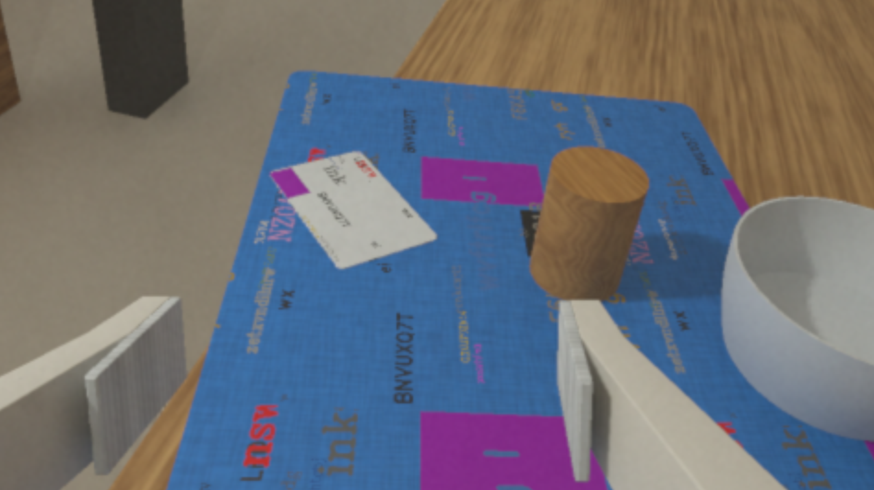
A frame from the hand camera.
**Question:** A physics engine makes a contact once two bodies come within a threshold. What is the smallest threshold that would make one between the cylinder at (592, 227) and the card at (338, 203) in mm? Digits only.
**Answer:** 48

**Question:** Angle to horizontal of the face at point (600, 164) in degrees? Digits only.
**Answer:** 0

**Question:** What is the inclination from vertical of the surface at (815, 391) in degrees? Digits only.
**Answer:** 12

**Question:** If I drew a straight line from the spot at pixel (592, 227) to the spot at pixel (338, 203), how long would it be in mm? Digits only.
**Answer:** 137

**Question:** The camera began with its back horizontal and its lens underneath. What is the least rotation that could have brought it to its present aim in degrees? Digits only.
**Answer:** 51

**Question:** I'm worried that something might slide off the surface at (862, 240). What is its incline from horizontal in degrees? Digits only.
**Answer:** 82

